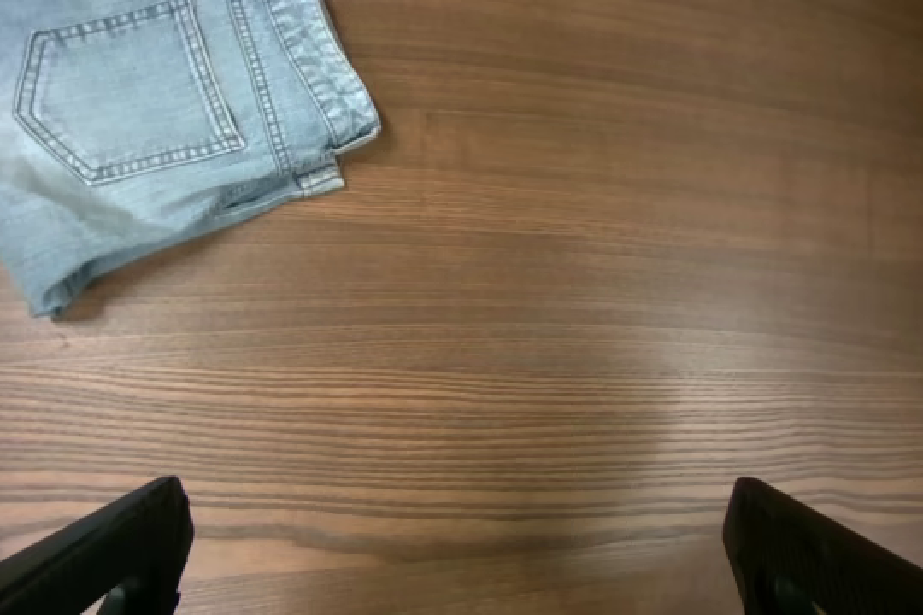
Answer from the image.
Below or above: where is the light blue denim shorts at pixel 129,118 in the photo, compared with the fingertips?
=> Above.
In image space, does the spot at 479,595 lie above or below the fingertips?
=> Below.
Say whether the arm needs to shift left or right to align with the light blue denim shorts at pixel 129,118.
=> Left.
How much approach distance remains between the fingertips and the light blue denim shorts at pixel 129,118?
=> 33 centimeters.
